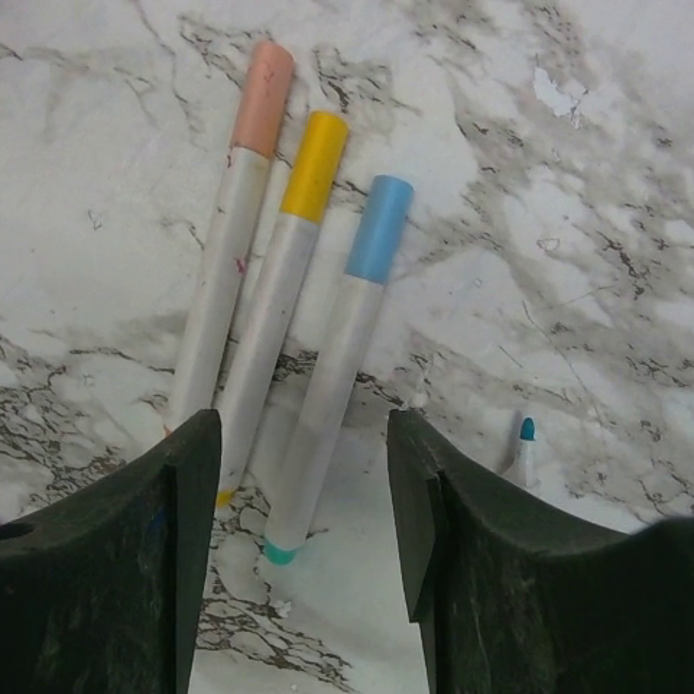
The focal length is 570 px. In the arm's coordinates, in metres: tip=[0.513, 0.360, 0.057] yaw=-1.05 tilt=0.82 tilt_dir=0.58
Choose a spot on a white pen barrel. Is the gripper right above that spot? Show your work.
White pen barrel: pixel (294, 237)
Spot straight below the gripper: (312, 403)
Gap right in the picture ~ -0.004 m
Gap up in the picture ~ 0.049 m
Picture right, in the arm's axes = (cos(yaw), sin(yaw)) = (cos(-1.05), sin(-1.05)) = (0.498, -0.867)
Picture up, in the arm's axes = (-sin(yaw), cos(yaw)) = (0.867, 0.498)
Move = gap right * picture right + gap up * picture up = -0.004 * (0.498, -0.867) + 0.049 * (0.867, 0.498) = (0.040, 0.028) m
Target = tip + move = (0.513, 0.360) + (0.040, 0.028) = (0.553, 0.388) m
Distance to move = sqrt(0.040**2 + 0.028**2) = 0.049 m
Lined up (within 0.02 m)? 0.049 >= 0.02, so no
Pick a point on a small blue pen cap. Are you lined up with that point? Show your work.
Small blue pen cap: pixel (380, 227)
Spot straight below the gripper: (312, 403)
Gap right in the picture ~ 0.020 m
Gap up in the picture ~ 0.052 m
Picture right, in the arm's axes = (cos(yaw), sin(yaw)) = (cos(-1.05), sin(-1.05)) = (0.498, -0.867)
Picture up, in the arm's axes = (-sin(yaw), cos(yaw)) = (0.867, 0.498)
Move = gap right * picture right + gap up * picture up = 0.020 * (0.498, -0.867) + 0.052 * (0.867, 0.498) = (0.055, 0.009) m
Target = tip + move = (0.513, 0.360) + (0.055, 0.009) = (0.568, 0.369) m
Distance to move = sqrt(0.055**2 + 0.009**2) = 0.056 m
Lined up (within 0.02 m)? 0.056 >= 0.02, so no
